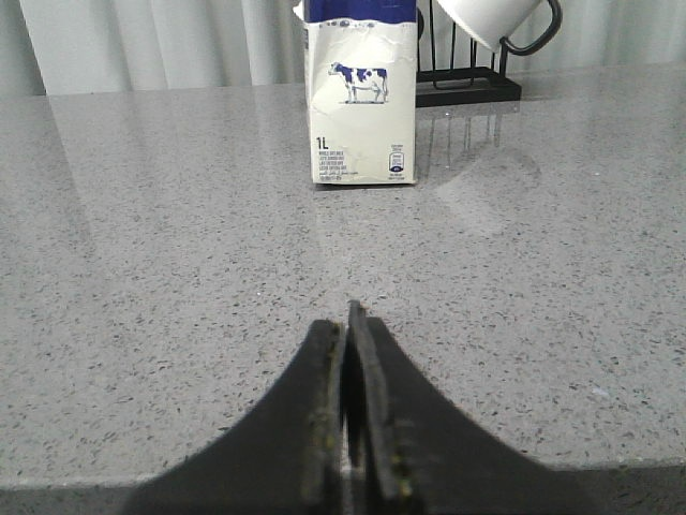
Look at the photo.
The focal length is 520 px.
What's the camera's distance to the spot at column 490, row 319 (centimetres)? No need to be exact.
24
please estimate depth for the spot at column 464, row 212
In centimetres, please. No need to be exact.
34
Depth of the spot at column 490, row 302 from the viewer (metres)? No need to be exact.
0.25
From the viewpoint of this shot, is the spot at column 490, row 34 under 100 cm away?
yes
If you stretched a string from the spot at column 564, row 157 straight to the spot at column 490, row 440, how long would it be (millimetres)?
389
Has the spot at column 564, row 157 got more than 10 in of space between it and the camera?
yes
